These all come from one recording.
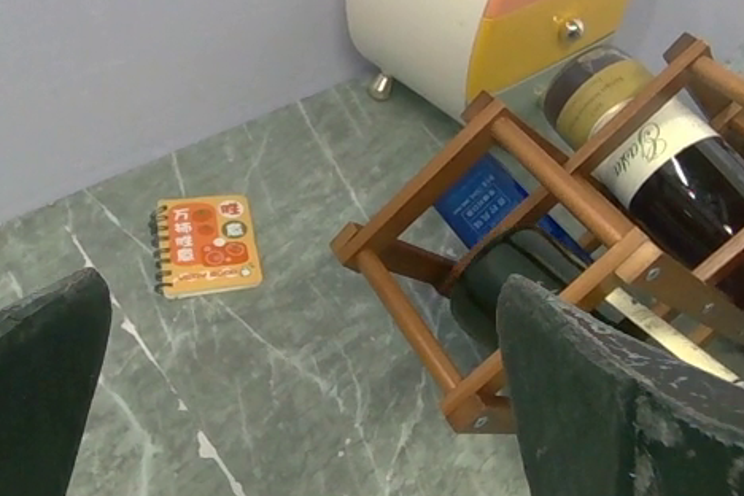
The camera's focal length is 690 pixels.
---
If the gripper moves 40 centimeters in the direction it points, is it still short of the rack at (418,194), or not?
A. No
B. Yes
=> A
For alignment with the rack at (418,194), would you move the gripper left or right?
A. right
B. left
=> A
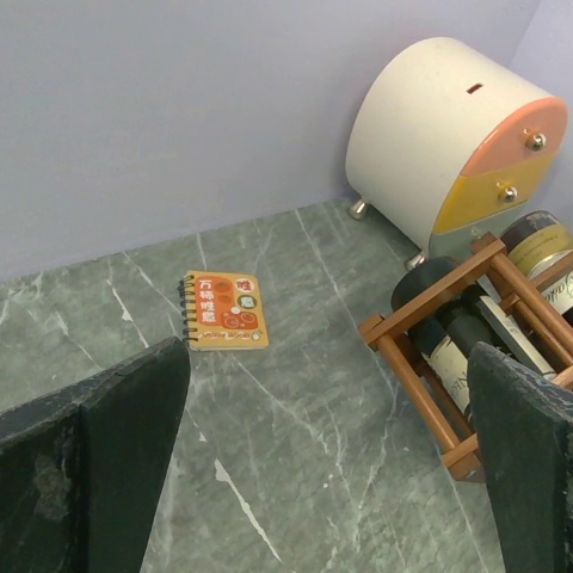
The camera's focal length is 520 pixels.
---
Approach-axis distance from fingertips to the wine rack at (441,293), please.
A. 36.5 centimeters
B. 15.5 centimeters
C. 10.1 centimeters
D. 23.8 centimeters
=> B
